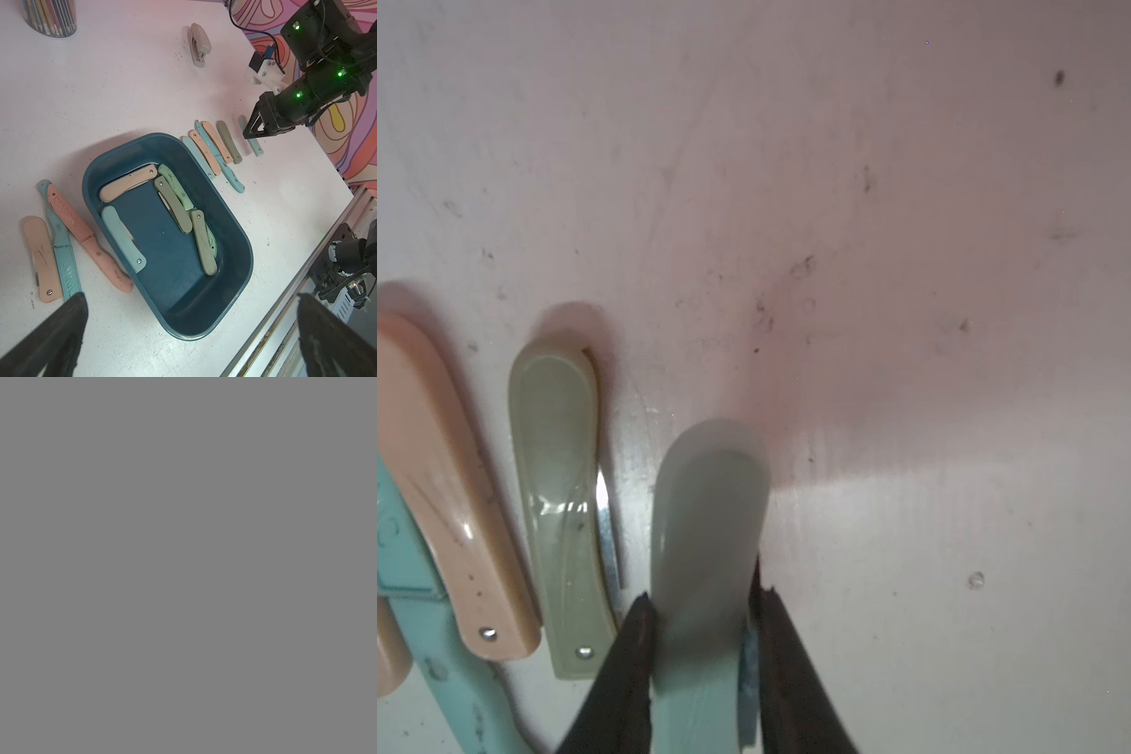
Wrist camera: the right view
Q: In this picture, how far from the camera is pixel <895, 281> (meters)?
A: Roughly 0.104 m.
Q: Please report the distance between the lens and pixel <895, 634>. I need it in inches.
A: Roughly 5.4 in from the viewpoint.
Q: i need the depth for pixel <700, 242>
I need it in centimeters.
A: About 9.9 cm from the camera.
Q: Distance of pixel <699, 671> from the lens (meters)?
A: 0.085 m, roughly.
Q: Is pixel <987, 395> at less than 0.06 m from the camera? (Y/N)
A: N
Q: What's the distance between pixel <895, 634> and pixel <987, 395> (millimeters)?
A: Estimated: 76 mm.
